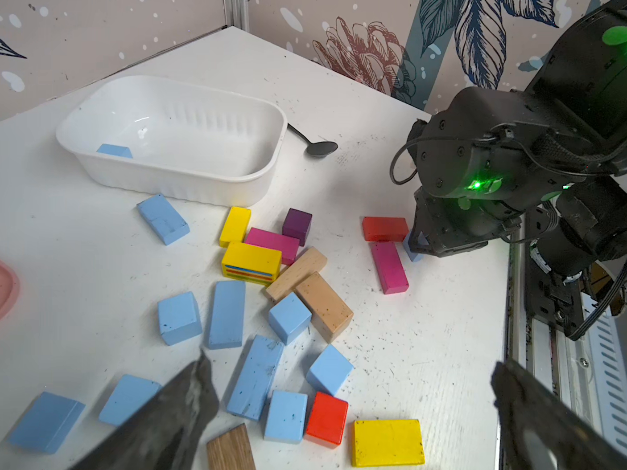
Judging by true size rather than image size, which is smaller: the white ribbed plastic tub at (202,136) or the red block at (327,421)?
the red block

In the wrist camera image, does the red block at (327,421) need to be moved right or left to be at the white ribbed plastic tub at (202,136)?
left

Thinking about the white ribbed plastic tub at (202,136), would the red block at (327,421) need to go farther away from the camera or closer to the camera to end up in the same spot?
farther

The red block at (327,421) remains still. In the picture, must the white ribbed plastic tub at (202,136) travel down or up to get to it?
down

